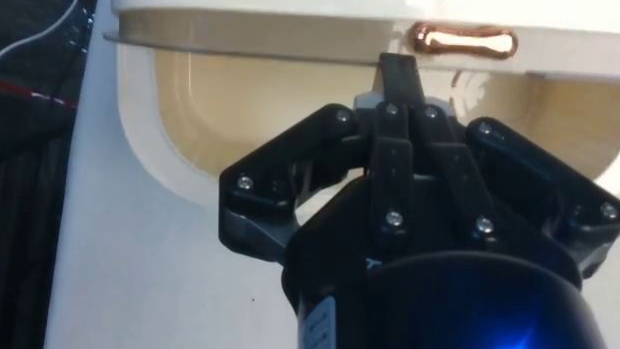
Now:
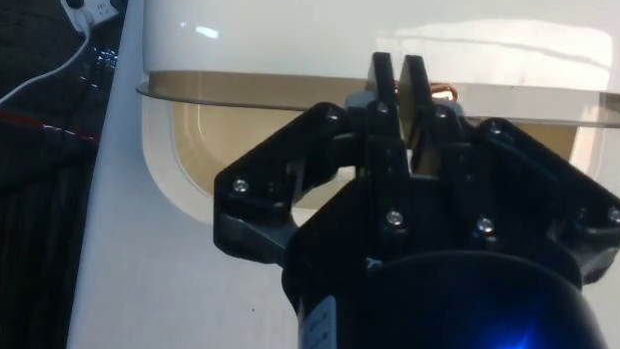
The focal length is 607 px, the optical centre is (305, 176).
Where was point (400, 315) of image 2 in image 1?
on the gripper
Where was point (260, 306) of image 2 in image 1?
[260, 294]
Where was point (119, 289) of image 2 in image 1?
[101, 274]
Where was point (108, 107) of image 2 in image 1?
[86, 68]
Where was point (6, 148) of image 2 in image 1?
out of view
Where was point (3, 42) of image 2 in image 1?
out of view
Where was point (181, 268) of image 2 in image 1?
[171, 251]
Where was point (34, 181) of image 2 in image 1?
[18, 151]
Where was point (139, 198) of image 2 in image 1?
[123, 172]
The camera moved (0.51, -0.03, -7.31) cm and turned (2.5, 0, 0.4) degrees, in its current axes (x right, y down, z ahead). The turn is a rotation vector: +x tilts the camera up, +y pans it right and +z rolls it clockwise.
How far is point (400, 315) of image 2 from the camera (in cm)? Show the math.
In image 1: it moves with the camera, so can't triangulate
Depth ≈ 11.5 cm
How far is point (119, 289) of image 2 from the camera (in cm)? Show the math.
In image 1: (101, 274)
Lens distortion: small
With the camera's turn undone = (101, 274) rotated by (-2.5, 0, -0.4) degrees = (100, 303)
Disparity in x = 100 − 119 = -19 px
Pixels from centre = 100 − 305 = -205 px
Depth = (focal length × move right − pixels from centre × move ahead) ÷ disparity = (607 × 0.51 − (-205) × (-7.31)) ÷ (-19) = (309.57 − 1498.55) ÷ (-19) = -1188.98 ÷ (-19) = 62.6 cm
